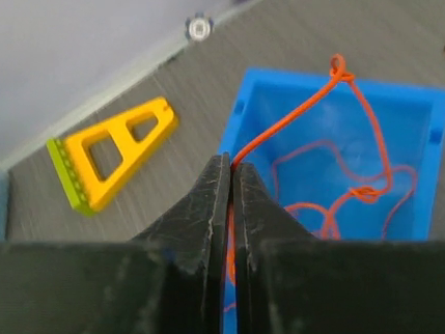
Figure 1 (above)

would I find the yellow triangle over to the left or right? Left
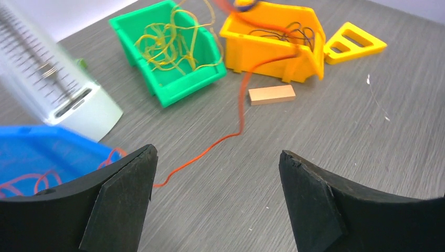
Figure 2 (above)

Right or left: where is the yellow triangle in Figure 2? Right
